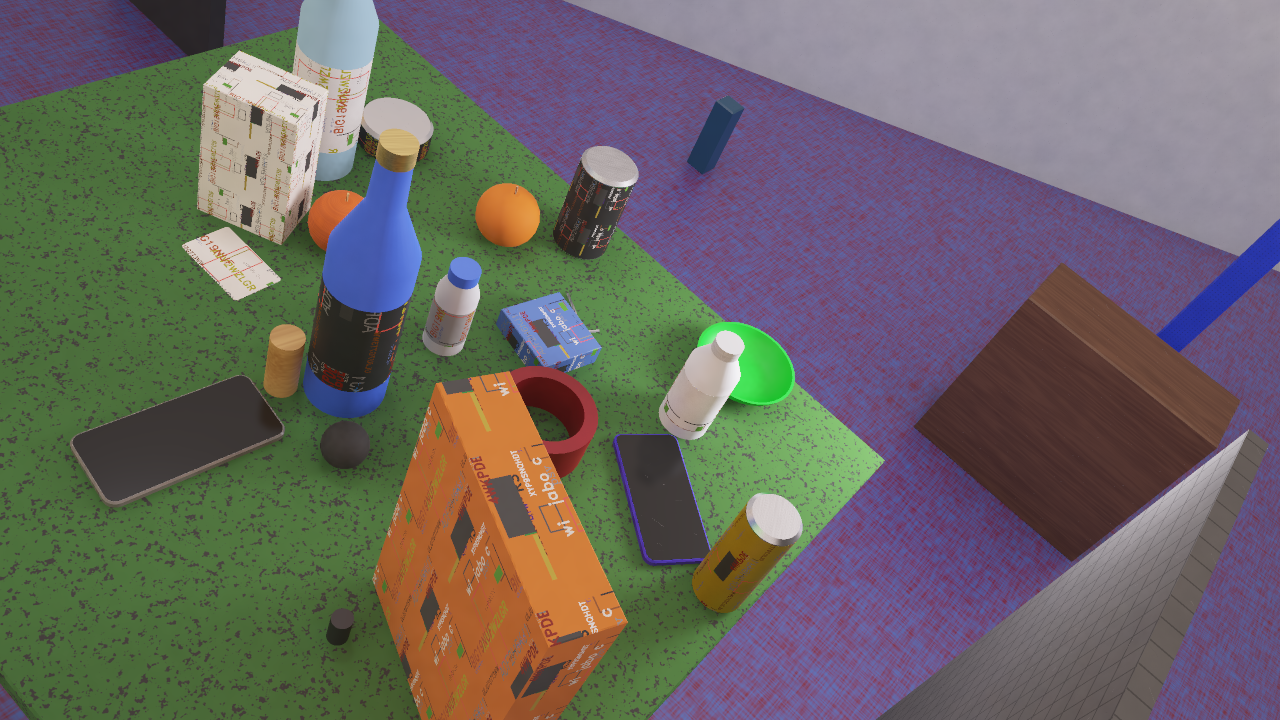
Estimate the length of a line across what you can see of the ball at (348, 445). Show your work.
Actual span ≈ 4.1 cm
Edge pixels: (320, 445), (369, 445)
Apparent span = 369 - 320 = 49 px
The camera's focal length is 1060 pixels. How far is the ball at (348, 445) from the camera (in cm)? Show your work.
Depth = focal length × actual span / apparent span = 1060 × 4.1 / 49 = 88.7 cm
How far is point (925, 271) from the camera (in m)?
3.11
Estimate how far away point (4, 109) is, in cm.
107.7
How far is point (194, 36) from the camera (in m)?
2.56
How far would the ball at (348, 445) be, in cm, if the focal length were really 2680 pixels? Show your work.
Depth = focal length × actual span / apparent span = 2680 × 4.1 / 49 = 224.2 cm
